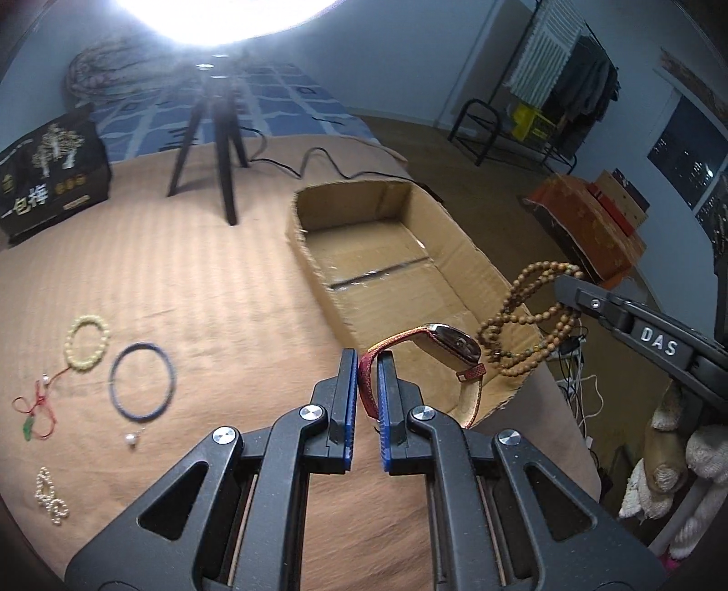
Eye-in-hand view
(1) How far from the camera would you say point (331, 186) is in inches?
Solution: 11.1
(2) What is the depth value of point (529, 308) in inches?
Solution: 33.9
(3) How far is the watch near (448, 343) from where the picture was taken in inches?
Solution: 4.6
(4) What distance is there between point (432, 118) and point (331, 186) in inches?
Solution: 75.2
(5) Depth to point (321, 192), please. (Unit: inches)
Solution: 11.1
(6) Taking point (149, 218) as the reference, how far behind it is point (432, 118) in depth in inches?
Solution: 57.8
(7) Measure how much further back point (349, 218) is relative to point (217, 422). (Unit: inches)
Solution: 6.1
